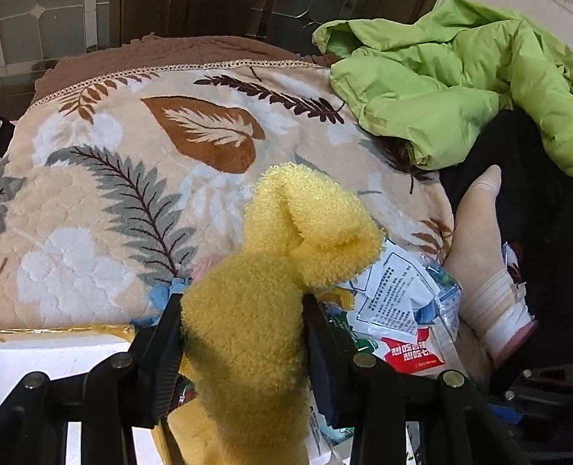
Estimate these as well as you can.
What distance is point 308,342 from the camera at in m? 0.099
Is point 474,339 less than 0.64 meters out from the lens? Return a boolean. True
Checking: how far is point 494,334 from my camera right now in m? 0.296
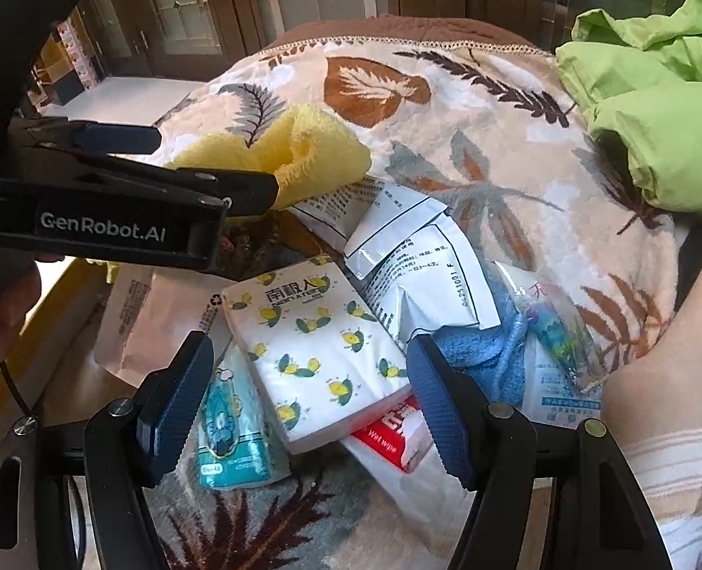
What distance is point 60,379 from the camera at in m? 0.180
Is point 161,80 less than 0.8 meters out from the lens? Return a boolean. False
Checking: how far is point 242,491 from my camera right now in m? 0.152
